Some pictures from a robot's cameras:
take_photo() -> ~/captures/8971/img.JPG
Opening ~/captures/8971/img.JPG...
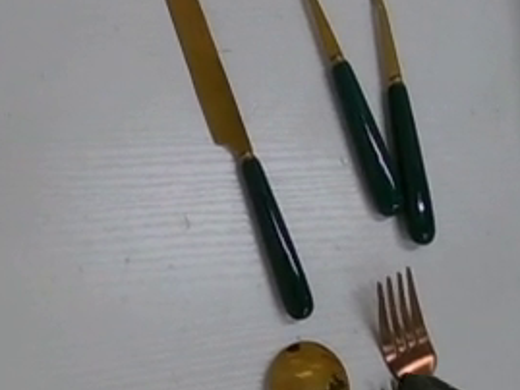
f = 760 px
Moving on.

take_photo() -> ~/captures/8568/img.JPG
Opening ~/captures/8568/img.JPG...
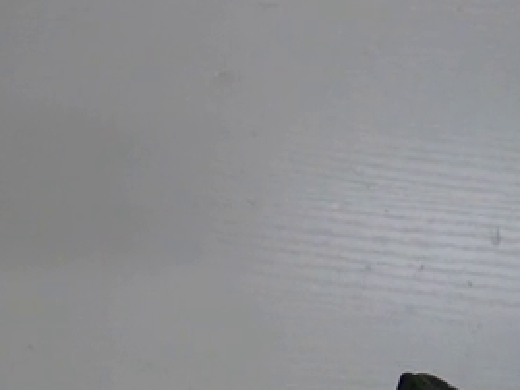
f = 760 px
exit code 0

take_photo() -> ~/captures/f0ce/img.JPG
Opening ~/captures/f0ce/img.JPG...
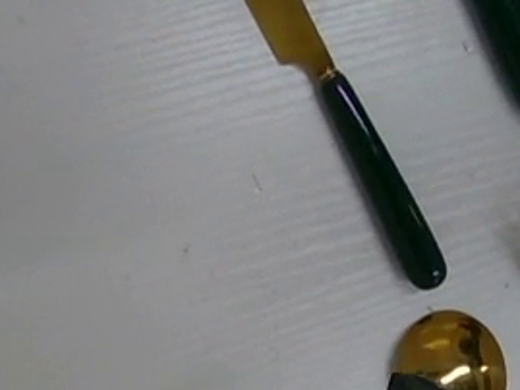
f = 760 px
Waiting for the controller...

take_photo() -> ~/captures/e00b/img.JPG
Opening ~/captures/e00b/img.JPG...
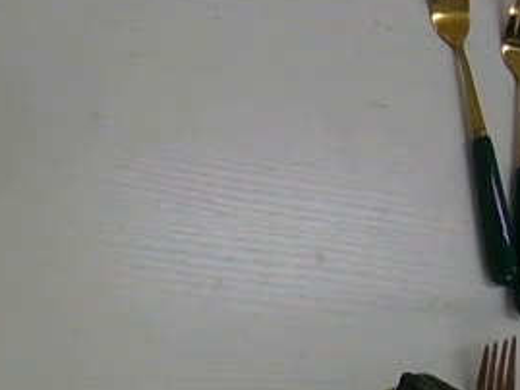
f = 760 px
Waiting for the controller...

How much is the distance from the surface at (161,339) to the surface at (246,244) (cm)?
6.4 centimetres
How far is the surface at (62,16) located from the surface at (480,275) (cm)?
25.4 centimetres
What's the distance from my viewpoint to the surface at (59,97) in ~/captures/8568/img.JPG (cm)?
32.0 centimetres
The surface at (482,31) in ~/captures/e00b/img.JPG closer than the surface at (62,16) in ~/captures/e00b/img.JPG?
no
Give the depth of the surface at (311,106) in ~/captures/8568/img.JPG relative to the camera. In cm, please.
32.8 centimetres
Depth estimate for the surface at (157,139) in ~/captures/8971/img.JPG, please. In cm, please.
36.7 centimetres
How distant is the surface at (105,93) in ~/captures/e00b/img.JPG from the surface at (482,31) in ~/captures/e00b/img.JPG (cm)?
21.4 centimetres
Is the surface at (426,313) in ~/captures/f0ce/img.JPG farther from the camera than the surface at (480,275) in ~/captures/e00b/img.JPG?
no
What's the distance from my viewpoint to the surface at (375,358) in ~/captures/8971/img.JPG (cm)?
38.0 centimetres
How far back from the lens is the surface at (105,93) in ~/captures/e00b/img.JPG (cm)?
36.7 centimetres
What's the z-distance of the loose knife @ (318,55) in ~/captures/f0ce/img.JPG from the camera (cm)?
26.9 centimetres
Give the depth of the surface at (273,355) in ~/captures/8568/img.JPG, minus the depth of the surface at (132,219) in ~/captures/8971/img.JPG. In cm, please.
-4.8 centimetres
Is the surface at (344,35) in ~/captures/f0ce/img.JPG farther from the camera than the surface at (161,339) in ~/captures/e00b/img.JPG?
no
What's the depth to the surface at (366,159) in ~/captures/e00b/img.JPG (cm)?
40.8 centimetres
